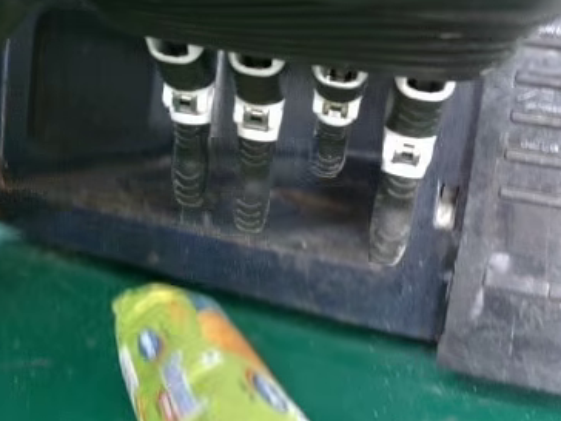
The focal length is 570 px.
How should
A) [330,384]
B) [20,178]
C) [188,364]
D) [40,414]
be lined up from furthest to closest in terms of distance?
[20,178]
[330,384]
[40,414]
[188,364]

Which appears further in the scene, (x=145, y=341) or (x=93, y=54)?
(x=93, y=54)

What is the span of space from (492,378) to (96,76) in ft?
1.388

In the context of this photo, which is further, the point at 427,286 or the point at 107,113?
the point at 107,113

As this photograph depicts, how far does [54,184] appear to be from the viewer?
1.424 feet

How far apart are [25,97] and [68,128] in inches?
2.72

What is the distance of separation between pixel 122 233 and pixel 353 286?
163 mm

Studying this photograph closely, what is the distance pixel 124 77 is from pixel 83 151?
9.0 centimetres

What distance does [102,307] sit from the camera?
337mm

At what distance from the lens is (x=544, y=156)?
0.781 feet

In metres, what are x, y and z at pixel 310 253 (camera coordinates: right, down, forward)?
(0.018, 0.025, 0.332)

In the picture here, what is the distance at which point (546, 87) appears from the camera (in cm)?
23.3

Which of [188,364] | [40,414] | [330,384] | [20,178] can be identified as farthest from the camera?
[20,178]

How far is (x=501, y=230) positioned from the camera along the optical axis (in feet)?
0.822

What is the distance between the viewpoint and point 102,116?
526 millimetres

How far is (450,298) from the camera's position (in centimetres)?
26.5

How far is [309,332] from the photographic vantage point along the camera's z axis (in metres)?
0.335

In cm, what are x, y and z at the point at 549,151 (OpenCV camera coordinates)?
(12.1, -2.5, 23.7)

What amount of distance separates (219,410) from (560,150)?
0.183 meters

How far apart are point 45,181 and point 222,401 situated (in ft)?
1.086

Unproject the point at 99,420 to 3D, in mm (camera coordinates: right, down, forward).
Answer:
(-76, 89, 222)

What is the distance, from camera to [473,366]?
0.261m

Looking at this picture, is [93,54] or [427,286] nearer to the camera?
[427,286]
